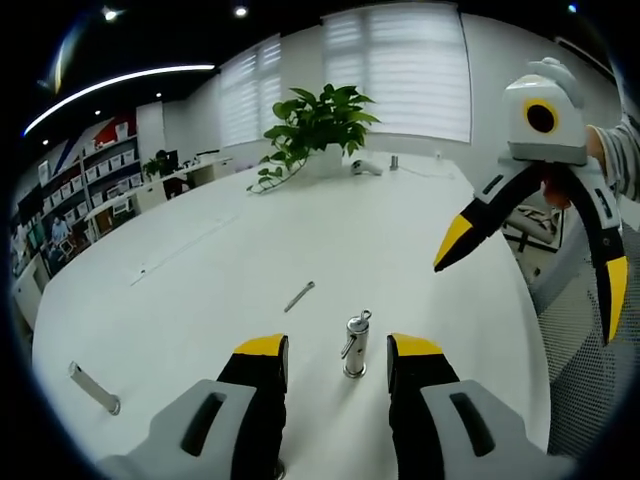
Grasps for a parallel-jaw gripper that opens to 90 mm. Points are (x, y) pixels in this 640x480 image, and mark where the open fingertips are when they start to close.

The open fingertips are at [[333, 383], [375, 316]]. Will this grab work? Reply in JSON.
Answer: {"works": true}

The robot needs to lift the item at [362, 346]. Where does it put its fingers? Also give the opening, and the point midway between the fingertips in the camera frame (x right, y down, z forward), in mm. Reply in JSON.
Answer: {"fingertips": [[337, 336], [379, 359]], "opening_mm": 35, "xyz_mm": [16, 73, 136]}

